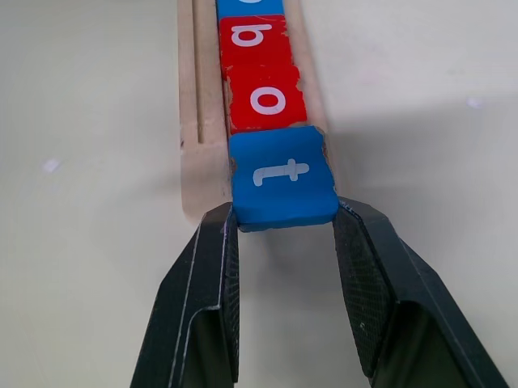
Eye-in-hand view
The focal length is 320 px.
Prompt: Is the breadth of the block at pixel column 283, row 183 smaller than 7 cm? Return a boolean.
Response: true

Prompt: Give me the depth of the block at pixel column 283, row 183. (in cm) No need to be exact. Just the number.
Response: 10

